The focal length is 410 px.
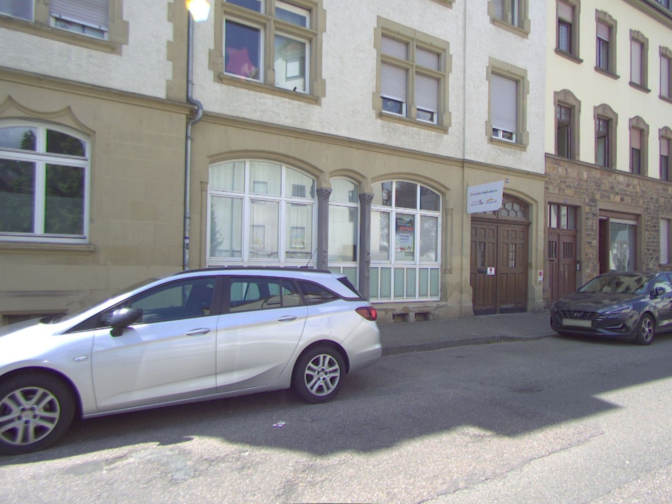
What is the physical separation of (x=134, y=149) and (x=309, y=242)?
3.96 m

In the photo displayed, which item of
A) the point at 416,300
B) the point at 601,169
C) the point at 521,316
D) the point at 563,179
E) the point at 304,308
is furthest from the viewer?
the point at 601,169

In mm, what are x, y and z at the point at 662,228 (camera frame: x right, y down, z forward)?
(13915, -972, 17619)

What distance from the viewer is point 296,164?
9165mm

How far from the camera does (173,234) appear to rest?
7516 millimetres

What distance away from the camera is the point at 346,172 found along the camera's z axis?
972 centimetres

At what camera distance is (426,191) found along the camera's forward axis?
1258 centimetres

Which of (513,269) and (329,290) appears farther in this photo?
(513,269)

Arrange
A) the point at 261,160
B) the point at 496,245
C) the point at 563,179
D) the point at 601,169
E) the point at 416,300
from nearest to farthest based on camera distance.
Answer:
the point at 261,160 < the point at 416,300 < the point at 496,245 < the point at 563,179 < the point at 601,169

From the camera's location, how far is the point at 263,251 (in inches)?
365

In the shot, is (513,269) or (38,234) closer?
(38,234)

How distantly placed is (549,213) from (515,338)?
8.33 m

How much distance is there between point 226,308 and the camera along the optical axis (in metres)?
4.20

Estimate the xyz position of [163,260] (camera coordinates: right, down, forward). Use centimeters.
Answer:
(-310, 15, 742)

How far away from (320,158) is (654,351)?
7.26m

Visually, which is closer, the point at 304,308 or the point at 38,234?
the point at 304,308

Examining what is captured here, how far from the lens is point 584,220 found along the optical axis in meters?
14.4

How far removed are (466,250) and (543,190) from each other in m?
4.00

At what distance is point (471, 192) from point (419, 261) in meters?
2.29

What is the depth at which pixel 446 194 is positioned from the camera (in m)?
11.2

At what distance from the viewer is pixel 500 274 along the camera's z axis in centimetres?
1259

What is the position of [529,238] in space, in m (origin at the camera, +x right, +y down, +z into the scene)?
(6.06, -0.41, 12.98)

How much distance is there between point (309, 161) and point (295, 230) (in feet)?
5.03
